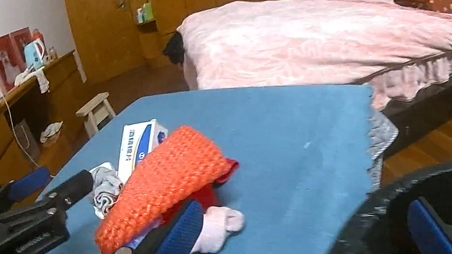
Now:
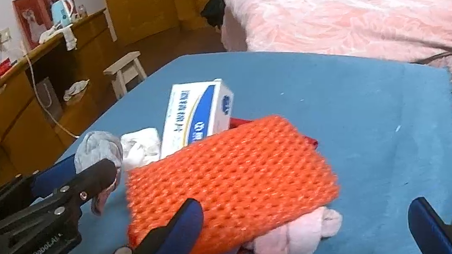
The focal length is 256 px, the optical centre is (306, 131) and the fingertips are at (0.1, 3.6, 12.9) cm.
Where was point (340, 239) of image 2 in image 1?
[247, 233]
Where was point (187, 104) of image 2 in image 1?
[133, 140]
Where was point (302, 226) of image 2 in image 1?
[210, 221]
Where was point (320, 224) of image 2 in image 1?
[224, 220]
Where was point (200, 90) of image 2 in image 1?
[142, 128]
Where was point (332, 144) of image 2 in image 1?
[251, 163]
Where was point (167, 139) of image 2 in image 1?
[122, 167]
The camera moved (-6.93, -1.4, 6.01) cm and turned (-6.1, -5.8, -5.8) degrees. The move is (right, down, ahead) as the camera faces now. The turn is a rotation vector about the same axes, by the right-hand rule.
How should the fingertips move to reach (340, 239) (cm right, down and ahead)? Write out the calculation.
In image 1: (247, 233)
Lens distortion: too large to triangulate
Depth ≈ 19.1 cm
Right of the camera ≈ 2.7 cm
Down from the camera ≈ 8.6 cm
From the fingertips = (right, down, depth) - fingertips = (2.7, 8.6, 19.1) - (0.1, 3.6, 12.9) = (2.6, 5.0, 6.2) cm
Would the fingertips close on that exact spot? no
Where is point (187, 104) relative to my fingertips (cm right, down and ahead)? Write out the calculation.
In image 1: (133, 140)
Lens distortion: too large to triangulate
Depth ≈ 21.3 cm
Right of the camera ≈ -10.8 cm
Down from the camera ≈ -2.4 cm
From the fingertips = (right, down, depth) - fingertips = (-10.8, -2.4, 21.3) - (0.1, 3.6, 12.9) = (-10.9, -6.0, 8.4) cm
Would the fingertips close on that exact spot? no
